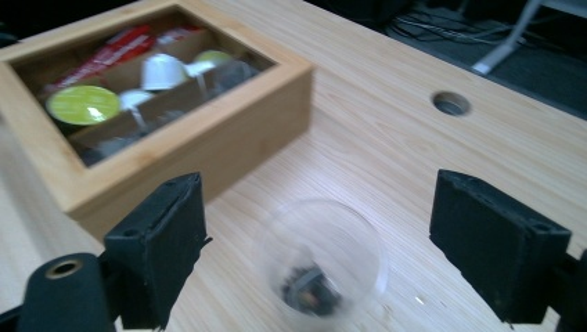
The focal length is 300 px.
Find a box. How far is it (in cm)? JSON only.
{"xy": [231, 127], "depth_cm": 25.1}
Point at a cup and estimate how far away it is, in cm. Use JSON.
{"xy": [164, 72], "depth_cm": 30.0}
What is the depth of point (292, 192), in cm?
29.8
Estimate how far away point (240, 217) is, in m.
0.279
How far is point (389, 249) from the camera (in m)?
0.263
